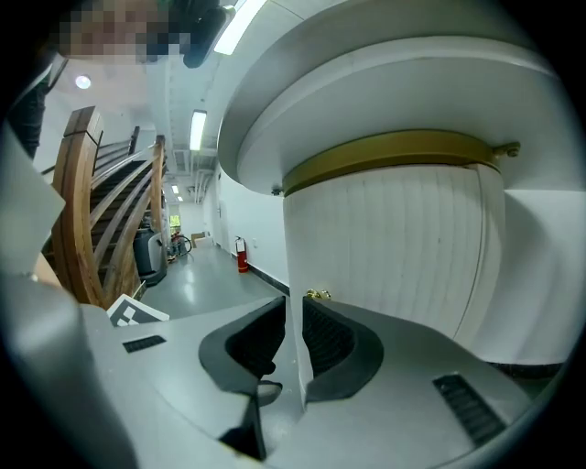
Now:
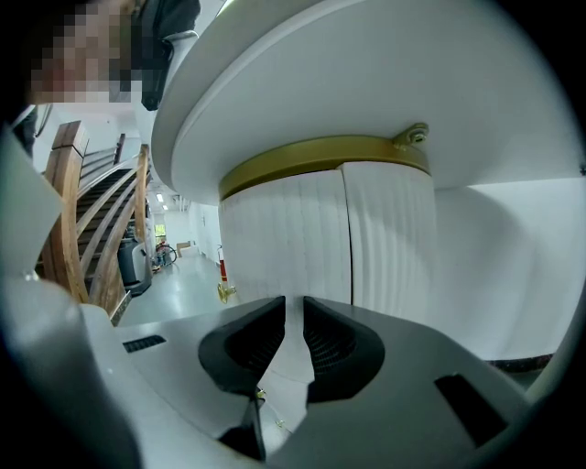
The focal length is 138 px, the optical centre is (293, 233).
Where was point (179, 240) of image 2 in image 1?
[193, 231]
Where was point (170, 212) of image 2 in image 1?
[185, 204]
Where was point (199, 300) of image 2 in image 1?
[215, 292]
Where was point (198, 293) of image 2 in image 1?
[213, 284]
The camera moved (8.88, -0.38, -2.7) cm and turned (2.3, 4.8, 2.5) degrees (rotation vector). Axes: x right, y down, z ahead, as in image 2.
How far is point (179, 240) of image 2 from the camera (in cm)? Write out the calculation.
Same point in image 1: (193, 231)
Lens distortion: too large to triangulate
Depth ≈ 517.3 cm
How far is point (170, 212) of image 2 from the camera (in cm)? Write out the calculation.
Same point in image 1: (185, 204)
Lens distortion: too large to triangulate
Depth ≈ 518.4 cm
